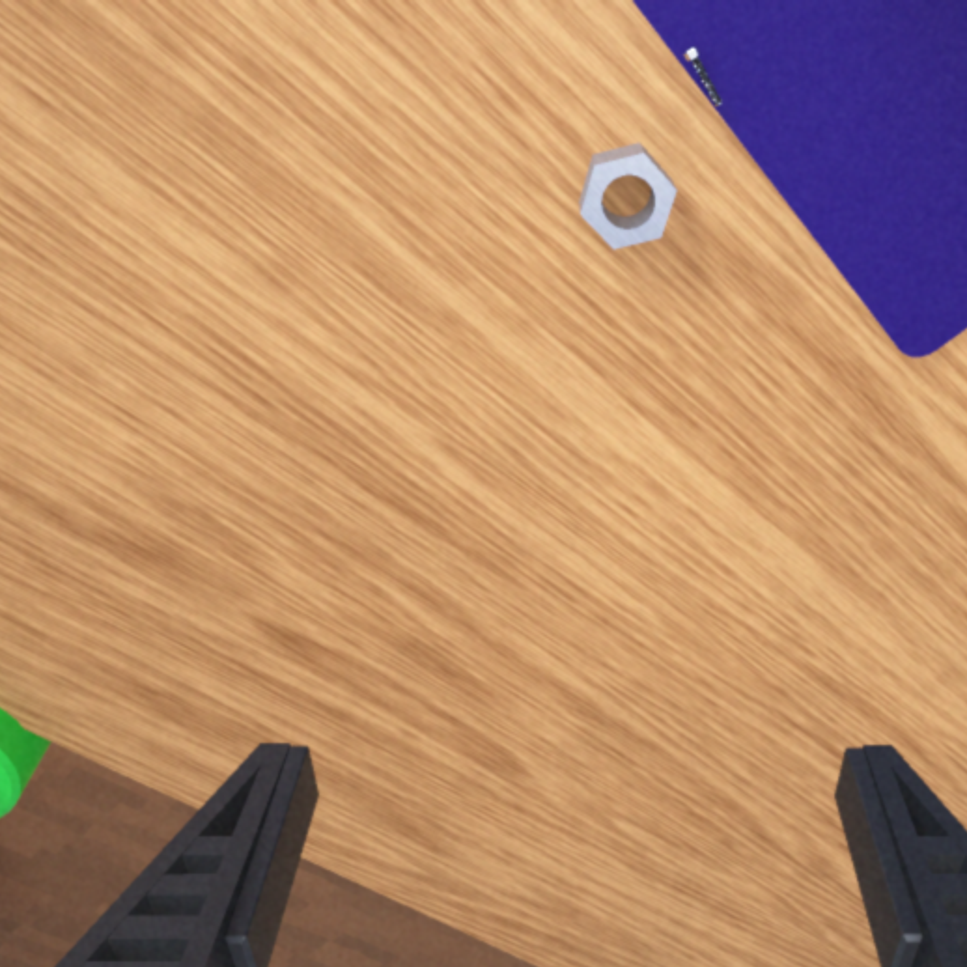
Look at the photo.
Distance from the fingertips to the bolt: 293 mm.
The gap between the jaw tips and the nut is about 283 mm.
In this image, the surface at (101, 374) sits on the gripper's left.
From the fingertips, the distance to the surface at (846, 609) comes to 396 mm.
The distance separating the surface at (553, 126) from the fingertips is 292 mm.
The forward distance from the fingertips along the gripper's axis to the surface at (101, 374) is 285 mm.
